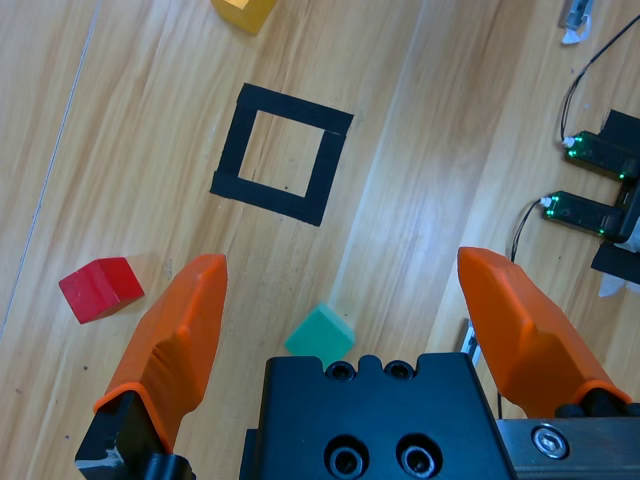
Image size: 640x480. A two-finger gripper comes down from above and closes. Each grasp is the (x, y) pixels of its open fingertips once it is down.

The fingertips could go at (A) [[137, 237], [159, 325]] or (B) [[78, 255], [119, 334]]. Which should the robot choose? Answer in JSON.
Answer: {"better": "B", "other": "slips"}

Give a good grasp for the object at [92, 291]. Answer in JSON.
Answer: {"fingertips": [[95, 253], [127, 322]]}

